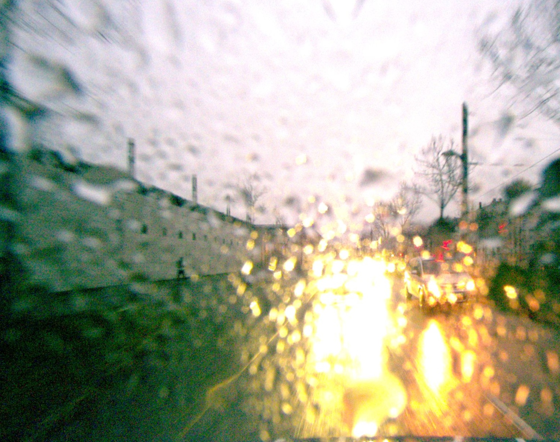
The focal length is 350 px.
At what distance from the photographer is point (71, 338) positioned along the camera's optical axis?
24.9 ft

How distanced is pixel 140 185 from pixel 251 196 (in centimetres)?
675

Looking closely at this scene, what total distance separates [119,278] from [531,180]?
113 ft

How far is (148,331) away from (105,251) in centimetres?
1336

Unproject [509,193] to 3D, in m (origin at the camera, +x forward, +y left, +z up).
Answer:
(31.26, -22.79, 2.88)

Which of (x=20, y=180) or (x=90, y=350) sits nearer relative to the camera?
(x=90, y=350)

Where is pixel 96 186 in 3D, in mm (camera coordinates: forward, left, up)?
(19535, 8789, 1519)

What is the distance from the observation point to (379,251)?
58.0 meters

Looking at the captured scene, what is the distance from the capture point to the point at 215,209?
36394 millimetres

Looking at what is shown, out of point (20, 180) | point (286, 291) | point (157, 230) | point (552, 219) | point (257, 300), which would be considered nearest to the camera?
point (257, 300)

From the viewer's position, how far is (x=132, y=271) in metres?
21.8

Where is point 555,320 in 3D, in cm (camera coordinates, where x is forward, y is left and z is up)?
(652, -614, -218)

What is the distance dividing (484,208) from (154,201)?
39.2m

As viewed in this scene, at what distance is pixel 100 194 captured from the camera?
1975 cm

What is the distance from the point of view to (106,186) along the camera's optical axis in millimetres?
20269

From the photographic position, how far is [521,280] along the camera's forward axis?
61.2 feet

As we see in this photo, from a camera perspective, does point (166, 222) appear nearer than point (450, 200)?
No

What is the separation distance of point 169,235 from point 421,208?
21.7 m

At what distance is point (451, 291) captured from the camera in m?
9.81

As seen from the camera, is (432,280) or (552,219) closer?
(432,280)

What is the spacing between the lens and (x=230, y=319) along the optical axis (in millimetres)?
9901

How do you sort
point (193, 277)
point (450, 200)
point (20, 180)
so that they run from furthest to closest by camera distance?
point (193, 277) → point (450, 200) → point (20, 180)

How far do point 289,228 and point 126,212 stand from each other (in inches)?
609
